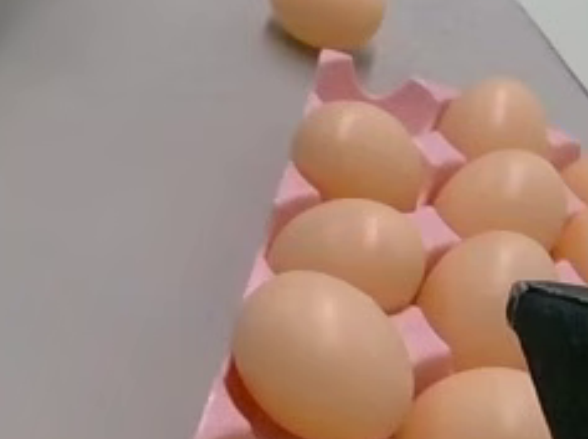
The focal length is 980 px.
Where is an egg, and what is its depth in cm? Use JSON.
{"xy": [321, 355], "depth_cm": 23.9}
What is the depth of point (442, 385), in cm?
25.5
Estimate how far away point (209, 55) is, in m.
0.397
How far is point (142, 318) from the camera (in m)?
0.298
